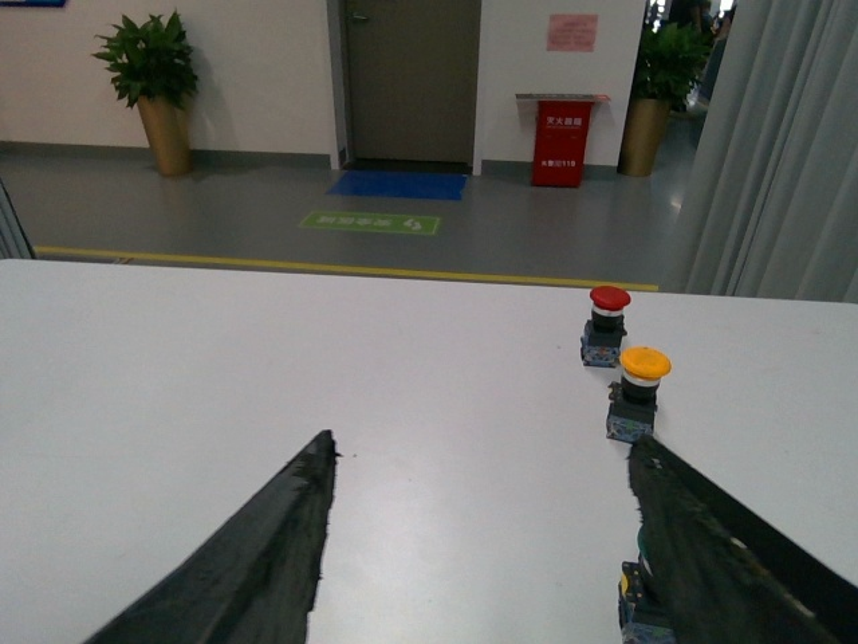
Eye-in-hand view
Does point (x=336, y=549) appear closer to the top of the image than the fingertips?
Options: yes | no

no

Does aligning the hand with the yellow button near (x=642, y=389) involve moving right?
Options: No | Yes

Yes

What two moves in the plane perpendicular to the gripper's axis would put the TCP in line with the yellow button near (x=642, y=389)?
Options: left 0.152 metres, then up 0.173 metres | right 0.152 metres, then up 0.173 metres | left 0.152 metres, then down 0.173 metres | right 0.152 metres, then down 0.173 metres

right 0.152 metres, then down 0.173 metres

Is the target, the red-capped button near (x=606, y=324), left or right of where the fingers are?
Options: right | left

right

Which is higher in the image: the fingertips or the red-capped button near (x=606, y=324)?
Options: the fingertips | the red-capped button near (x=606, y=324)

the red-capped button near (x=606, y=324)

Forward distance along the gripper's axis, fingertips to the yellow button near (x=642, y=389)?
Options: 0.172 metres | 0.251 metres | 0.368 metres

0.251 metres

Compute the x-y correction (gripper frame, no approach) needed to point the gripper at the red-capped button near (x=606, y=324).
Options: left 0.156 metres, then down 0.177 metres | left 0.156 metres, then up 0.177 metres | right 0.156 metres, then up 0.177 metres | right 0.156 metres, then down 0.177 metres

right 0.156 metres, then down 0.177 metres

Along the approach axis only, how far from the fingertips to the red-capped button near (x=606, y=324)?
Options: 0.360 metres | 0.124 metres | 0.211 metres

0.360 metres

